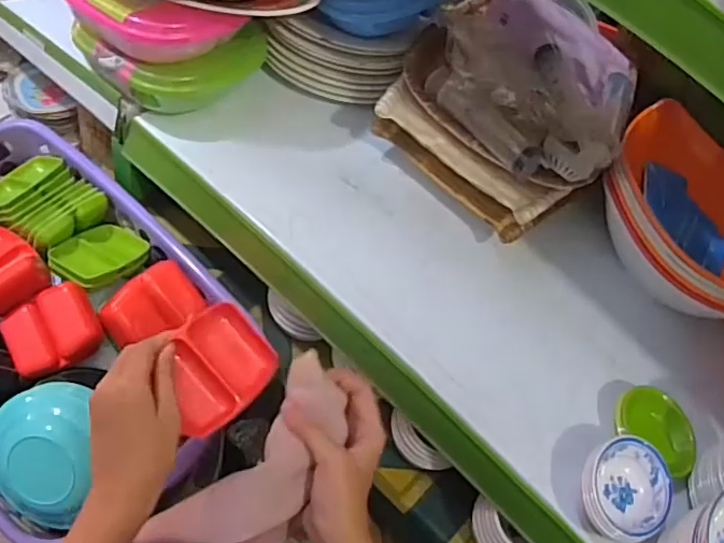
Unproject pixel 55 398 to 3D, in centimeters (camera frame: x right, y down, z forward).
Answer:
(-29.1, 12.7, 58.4)

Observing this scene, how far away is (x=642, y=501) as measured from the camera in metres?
0.52

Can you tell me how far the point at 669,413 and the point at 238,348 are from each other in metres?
0.40

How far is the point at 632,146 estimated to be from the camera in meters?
0.70

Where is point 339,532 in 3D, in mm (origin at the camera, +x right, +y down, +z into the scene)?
(-7, 184, 449)

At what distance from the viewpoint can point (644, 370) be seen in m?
0.64

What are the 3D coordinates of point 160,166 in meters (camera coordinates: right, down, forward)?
(-0.204, -0.109, 0.650)

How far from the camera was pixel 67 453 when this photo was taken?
53.6cm

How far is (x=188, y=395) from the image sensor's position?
49.0cm

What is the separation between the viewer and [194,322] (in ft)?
1.63

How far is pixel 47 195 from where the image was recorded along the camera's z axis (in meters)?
0.66

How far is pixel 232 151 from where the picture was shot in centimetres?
65.5

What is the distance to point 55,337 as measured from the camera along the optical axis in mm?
587
